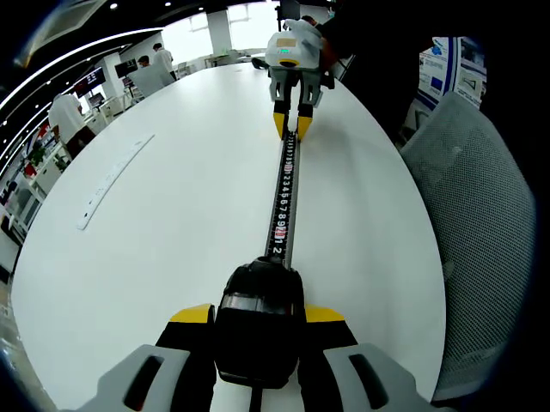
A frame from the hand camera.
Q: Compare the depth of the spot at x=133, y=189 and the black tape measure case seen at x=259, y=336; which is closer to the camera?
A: The black tape measure case seen at x=259, y=336
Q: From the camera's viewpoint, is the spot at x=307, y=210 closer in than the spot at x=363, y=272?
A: No
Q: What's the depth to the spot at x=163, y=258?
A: 0.184 m
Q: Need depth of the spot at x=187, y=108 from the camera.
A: 0.474 m
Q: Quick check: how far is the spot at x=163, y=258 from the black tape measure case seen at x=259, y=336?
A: 0.163 m
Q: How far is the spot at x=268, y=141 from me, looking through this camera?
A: 0.304 m
